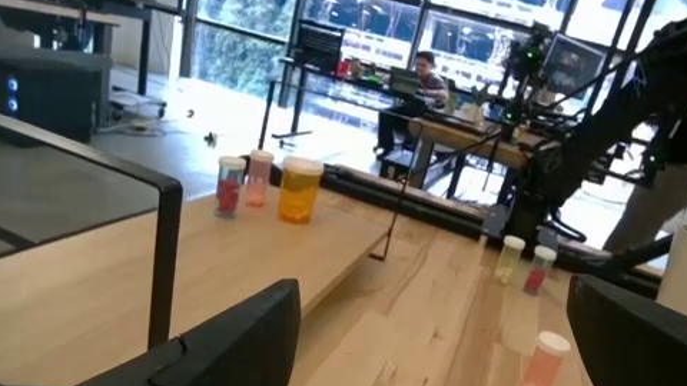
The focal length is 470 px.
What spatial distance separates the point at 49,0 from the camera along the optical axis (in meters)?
3.068

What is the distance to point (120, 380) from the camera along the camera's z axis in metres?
0.063

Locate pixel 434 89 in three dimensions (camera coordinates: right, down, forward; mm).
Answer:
(604, -680, 3046)

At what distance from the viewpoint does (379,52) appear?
369.1cm

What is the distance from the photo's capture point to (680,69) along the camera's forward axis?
0.463 metres

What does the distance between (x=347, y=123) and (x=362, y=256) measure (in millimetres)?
3175

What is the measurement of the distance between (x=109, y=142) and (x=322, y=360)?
10.809 feet

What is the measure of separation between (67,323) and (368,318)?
25.1cm

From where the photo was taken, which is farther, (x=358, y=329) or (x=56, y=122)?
(x=56, y=122)

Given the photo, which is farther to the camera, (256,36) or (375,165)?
(256,36)

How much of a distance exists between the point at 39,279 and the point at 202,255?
4.67 inches

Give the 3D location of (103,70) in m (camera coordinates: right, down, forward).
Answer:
(-1.639, -0.838, 3.411)

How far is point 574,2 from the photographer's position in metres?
3.235

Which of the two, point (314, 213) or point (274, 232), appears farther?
point (314, 213)

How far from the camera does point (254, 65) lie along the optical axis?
13.409 feet

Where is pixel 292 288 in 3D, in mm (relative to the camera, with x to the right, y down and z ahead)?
(-11, 21, 103)

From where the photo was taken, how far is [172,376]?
0.063 m

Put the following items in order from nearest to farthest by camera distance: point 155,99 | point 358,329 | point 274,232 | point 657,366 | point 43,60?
1. point 657,366
2. point 358,329
3. point 274,232
4. point 43,60
5. point 155,99

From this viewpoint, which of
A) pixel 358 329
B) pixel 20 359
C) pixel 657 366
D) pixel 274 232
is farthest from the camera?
pixel 274 232

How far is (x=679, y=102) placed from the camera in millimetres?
487

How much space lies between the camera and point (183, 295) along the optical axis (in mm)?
355

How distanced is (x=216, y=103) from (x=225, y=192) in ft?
12.402

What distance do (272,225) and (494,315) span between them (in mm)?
269
